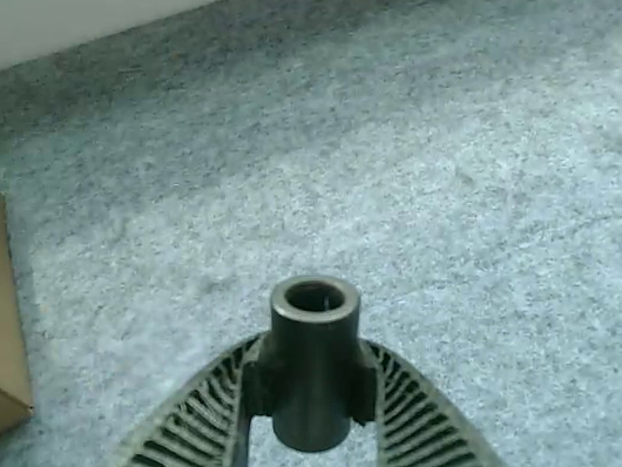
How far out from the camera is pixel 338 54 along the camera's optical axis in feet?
1.130

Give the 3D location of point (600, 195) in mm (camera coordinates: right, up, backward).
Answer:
(132, 17, -235)

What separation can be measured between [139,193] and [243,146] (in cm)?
6.1

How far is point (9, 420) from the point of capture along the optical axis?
21.0 centimetres

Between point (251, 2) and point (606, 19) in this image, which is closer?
point (606, 19)

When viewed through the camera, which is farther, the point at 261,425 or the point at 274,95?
the point at 274,95

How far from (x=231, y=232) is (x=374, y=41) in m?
0.173

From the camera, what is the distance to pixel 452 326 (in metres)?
0.206

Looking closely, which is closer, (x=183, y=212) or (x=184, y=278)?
(x=184, y=278)

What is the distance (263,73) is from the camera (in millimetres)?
345

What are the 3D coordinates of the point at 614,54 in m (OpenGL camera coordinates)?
(0.174, 0.103, -0.297)

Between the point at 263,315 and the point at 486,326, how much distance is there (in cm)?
9.2

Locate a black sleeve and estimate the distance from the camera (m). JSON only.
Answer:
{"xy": [313, 354], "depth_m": 0.100}

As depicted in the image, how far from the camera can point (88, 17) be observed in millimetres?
405

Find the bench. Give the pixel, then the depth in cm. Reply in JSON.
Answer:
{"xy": [484, 142], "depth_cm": 27.0}

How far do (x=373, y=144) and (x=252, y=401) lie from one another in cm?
20.0

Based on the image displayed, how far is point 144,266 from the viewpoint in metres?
0.255

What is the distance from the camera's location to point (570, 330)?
196 mm

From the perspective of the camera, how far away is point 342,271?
0.764 ft
